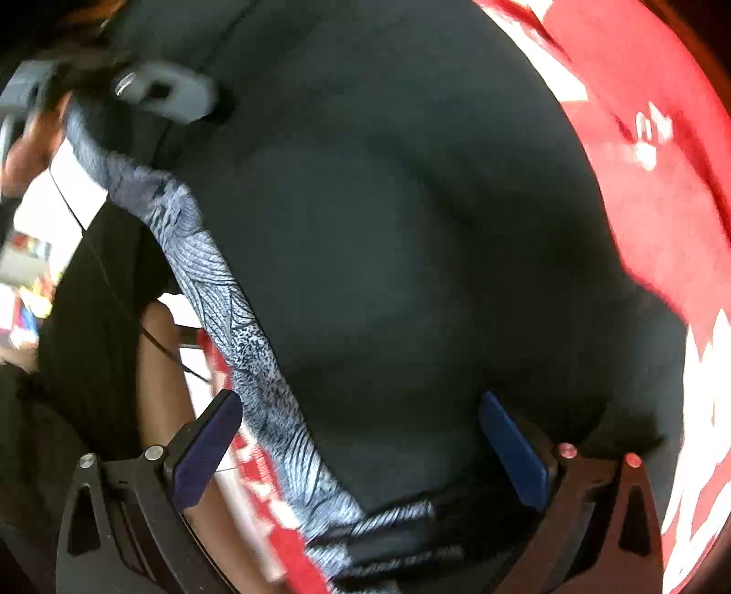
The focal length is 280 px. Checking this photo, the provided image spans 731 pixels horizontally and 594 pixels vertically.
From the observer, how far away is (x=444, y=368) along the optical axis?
0.372 ft

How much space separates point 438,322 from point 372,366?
3.5cm

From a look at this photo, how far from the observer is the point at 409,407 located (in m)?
0.12

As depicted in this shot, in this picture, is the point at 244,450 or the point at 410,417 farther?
the point at 244,450

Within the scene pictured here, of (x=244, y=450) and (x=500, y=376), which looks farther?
(x=244, y=450)

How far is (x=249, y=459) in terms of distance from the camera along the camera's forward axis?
0.16 metres

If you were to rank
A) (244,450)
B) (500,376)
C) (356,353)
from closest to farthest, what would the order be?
1. (500,376)
2. (356,353)
3. (244,450)

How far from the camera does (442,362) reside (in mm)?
114

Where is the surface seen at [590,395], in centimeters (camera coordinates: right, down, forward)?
(10.2, 3.7, 8.8)

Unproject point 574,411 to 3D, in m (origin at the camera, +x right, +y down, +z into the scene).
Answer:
(0.094, 0.043, 0.090)

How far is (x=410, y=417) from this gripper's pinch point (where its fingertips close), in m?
0.03

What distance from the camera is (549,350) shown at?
0.322 feet

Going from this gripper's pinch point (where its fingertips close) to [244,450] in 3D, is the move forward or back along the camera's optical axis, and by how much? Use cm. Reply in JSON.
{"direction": "forward", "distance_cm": 3.8}

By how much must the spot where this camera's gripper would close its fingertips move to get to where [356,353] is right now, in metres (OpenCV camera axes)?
(-0.002, -0.017, -0.003)

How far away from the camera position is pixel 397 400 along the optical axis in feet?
0.38

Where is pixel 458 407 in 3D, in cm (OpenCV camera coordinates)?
(4.2, 4.1, 10.9)

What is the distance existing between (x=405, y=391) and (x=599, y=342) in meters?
0.09

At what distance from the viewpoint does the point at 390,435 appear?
0.378 ft

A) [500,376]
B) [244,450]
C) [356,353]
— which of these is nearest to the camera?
[500,376]

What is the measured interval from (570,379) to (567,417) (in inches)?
0.66

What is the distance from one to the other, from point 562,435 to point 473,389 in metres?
0.05

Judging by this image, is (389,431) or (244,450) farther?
(244,450)

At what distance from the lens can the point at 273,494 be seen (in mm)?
150

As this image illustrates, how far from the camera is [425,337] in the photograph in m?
0.12

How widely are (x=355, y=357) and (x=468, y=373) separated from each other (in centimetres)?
5.0
